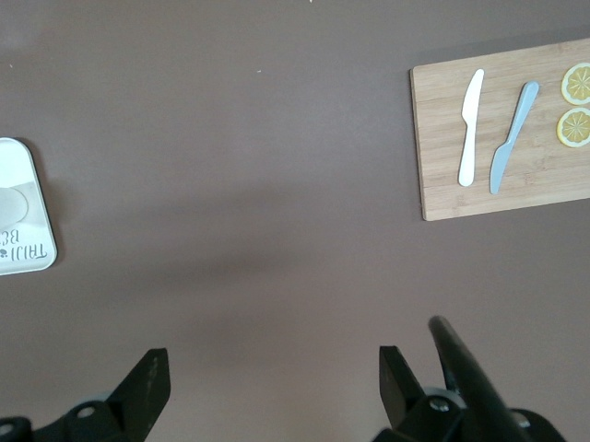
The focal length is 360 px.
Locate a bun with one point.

not in view

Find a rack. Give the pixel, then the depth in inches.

rack not visible

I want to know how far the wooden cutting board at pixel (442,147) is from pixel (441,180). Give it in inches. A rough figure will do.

2

